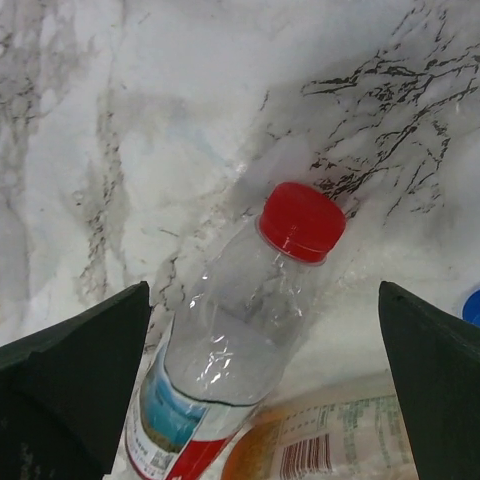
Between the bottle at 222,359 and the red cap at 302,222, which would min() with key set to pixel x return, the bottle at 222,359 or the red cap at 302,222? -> the bottle
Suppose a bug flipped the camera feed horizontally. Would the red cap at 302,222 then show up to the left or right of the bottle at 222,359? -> left
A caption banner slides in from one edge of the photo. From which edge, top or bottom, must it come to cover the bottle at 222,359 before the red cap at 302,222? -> bottom
